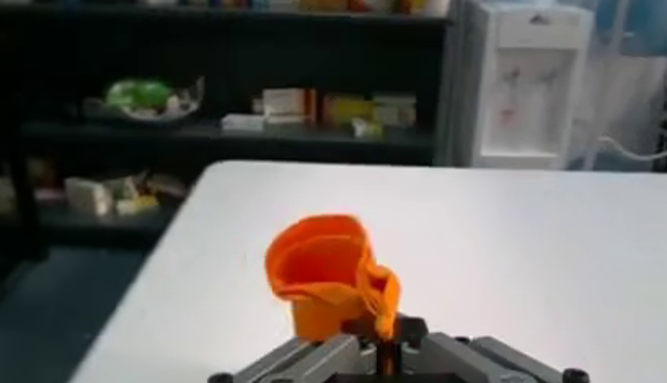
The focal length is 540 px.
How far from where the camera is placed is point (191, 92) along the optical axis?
1903mm

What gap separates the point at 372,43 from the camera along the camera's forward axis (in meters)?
1.834

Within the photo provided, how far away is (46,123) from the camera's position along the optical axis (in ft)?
5.875

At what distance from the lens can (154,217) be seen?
1.927 metres

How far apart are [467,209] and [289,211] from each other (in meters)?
0.191

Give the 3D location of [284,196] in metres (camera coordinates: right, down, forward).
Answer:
(-0.054, 0.005, 0.602)

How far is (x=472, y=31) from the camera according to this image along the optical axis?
1.596 meters

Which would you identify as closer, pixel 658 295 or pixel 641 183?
pixel 658 295

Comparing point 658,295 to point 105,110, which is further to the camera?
point 105,110

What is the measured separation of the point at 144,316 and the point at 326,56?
156.0 centimetres

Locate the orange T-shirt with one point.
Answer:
[326, 271]

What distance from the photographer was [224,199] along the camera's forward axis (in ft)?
1.946

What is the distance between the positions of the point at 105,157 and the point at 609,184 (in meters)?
1.864

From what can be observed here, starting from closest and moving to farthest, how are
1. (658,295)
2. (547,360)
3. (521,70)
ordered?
(547,360) → (658,295) → (521,70)

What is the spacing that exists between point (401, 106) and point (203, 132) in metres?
0.668

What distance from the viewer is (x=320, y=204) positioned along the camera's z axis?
0.586 meters

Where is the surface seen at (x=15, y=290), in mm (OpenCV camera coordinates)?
(-1007, 315, 1724)

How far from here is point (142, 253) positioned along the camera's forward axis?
192.4 cm
